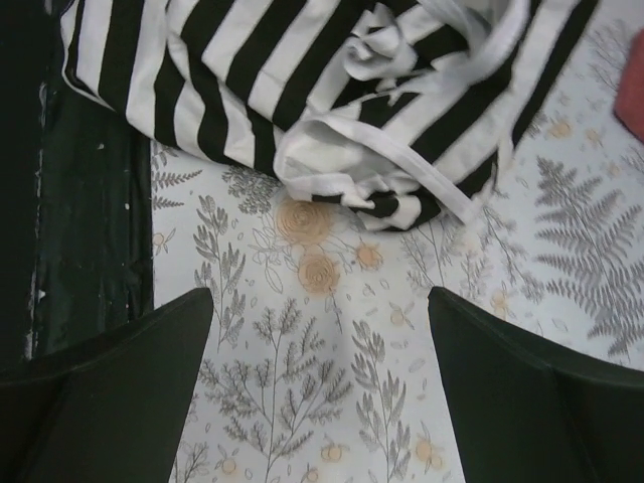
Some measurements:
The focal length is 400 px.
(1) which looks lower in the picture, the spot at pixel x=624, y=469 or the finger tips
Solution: In the picture, the spot at pixel x=624, y=469 appears lower than the finger tips.
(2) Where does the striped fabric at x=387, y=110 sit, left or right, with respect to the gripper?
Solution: Should be right.
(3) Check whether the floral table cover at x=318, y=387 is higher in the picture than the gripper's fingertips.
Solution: No.
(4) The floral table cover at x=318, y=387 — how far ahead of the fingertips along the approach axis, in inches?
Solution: 0.7 in.
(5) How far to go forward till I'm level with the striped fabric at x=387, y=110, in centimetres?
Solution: About 13.7 cm, forward only.
